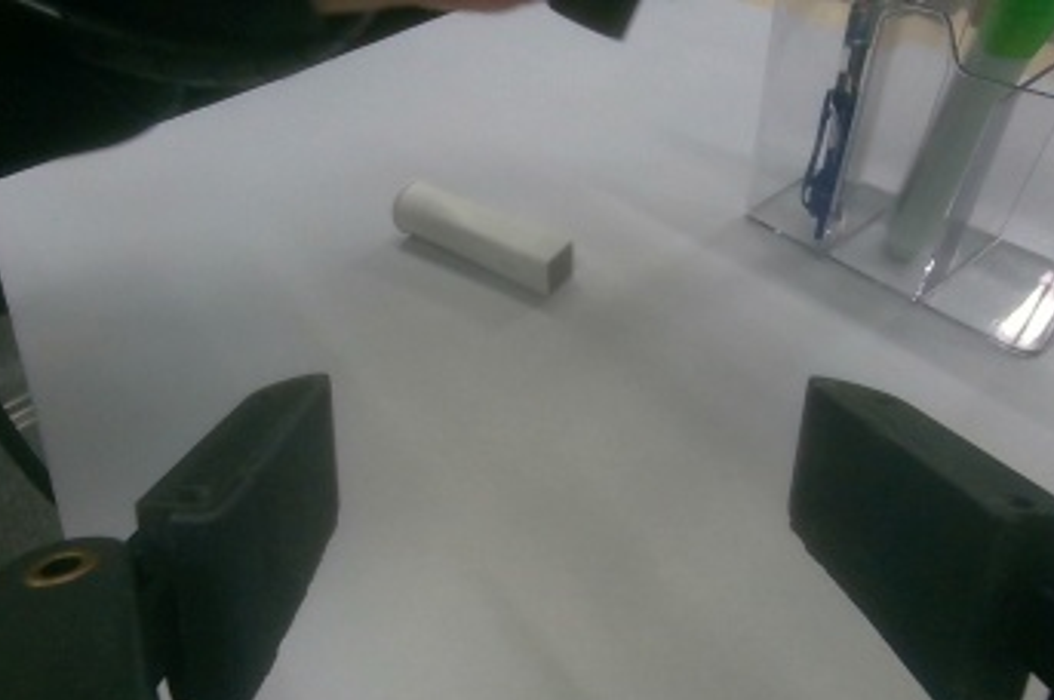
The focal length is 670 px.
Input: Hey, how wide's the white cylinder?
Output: That'd be about 25mm.
